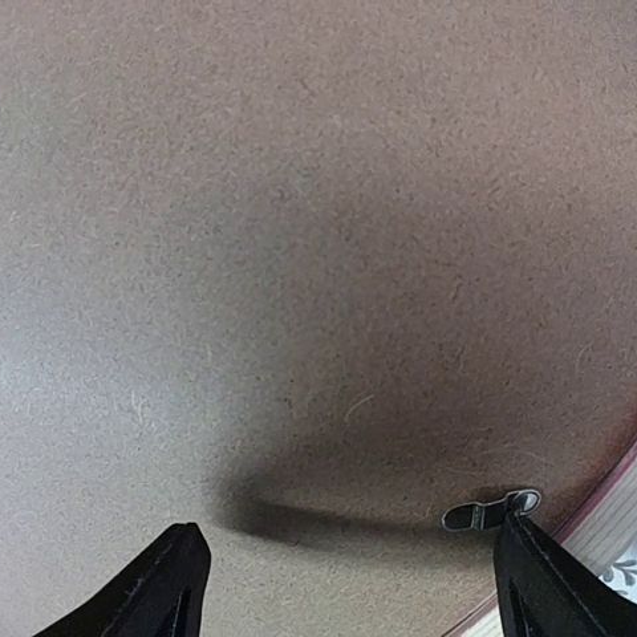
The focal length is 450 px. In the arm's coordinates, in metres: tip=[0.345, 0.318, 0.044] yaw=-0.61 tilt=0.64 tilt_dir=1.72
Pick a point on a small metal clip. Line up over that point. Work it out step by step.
Small metal clip: at (474, 516)
Going straight down, the gripper lands at: (362, 534)
Offset right in the image ≈ 0.024 m
Offset up in the image ≈ 0.004 m
Image right, in the arm's axes = (cos(yaw), sin(yaw)) = (cos(-0.61), sin(-0.61)) = (0.820, -0.573)
Image up, in the arm's axes = (-sin(yaw), cos(yaw)) = (0.573, 0.820)
Move = offset right × image right + offset up × image up = 0.024 × (0.820, -0.573) + 0.004 × (0.573, 0.820) = (0.022, -0.010) m
Target = tip + move = (0.345, 0.318) + (0.022, -0.010) = (0.367, 0.308) m
Distance to move = √(0.022² + (-0.010)²) = 0.024 m
Lined up before moving (within 0.02 m)? 0.024 ≥ 0.02, so no
